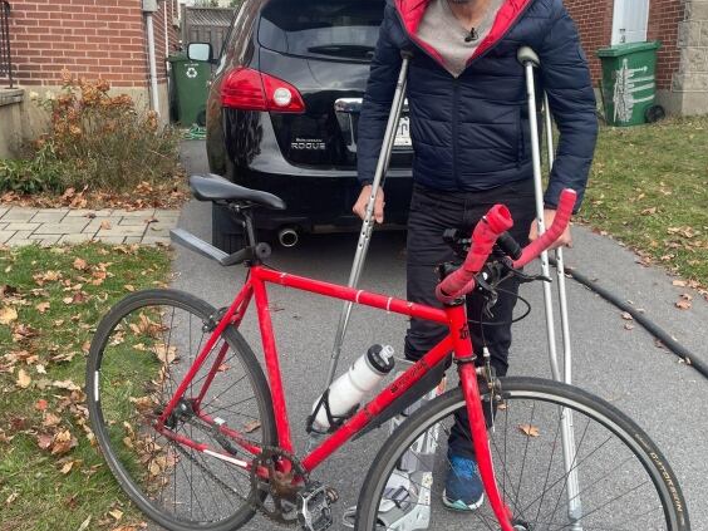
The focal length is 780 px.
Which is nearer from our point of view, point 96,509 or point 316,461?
point 316,461

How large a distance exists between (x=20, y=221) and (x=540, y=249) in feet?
18.0

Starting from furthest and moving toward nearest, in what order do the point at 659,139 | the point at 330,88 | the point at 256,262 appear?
the point at 659,139, the point at 330,88, the point at 256,262

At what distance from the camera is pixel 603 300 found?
4946mm

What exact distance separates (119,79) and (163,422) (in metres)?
6.87

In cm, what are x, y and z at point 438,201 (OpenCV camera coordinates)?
(30, -23, 274)

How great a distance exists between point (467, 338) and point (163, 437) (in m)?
1.39

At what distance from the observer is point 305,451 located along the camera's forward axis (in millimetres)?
2529

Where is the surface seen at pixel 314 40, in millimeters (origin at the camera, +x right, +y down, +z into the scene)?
(-234, -1328, 4545)

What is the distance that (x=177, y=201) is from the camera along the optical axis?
722 cm

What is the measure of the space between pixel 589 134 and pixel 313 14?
2560 mm

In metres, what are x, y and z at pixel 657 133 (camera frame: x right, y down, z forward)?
(4.15, -1.80, 10.45)

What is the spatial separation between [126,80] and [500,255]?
764cm

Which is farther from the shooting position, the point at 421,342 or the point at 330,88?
the point at 330,88

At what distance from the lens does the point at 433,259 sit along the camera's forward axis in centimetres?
276

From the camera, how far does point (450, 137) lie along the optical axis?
2587 millimetres

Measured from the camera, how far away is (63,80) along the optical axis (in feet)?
26.4

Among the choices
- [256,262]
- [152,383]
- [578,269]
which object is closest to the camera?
[256,262]

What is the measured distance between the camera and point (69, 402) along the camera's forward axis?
350 centimetres

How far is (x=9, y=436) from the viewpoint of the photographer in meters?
3.22

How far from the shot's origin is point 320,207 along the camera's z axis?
4.55m

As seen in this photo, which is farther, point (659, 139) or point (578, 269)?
point (659, 139)

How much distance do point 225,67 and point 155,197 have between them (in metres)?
2.35
